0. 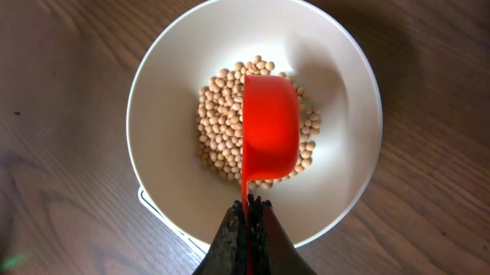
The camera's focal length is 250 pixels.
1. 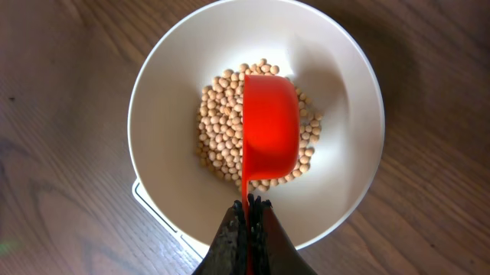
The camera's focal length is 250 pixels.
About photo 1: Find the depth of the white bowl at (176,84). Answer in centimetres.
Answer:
Roughly 20.3cm.
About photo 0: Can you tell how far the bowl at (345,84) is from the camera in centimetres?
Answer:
Looks like 16.3cm.
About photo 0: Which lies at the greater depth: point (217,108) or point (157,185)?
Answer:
point (217,108)
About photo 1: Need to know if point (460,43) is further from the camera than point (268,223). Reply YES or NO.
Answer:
YES
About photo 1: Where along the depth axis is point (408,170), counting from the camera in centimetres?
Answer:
It's 22.6cm away.
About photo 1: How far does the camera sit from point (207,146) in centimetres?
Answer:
Maybe 22.7cm.
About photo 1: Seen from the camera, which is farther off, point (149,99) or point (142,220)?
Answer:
Point (142,220) is more distant.
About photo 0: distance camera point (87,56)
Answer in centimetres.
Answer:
Around 31.7cm.
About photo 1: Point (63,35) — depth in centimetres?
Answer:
32.4cm.
